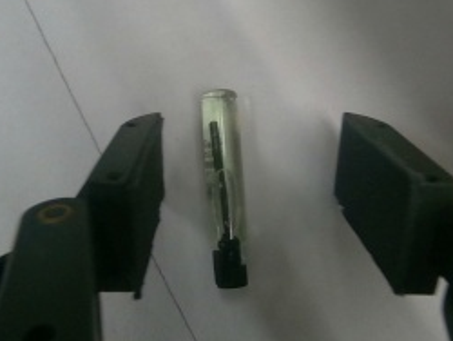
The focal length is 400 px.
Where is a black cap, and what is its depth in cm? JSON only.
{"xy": [231, 269], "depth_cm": 10.1}
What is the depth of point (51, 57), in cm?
12.2
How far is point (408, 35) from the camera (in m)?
0.117
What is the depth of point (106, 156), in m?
0.076
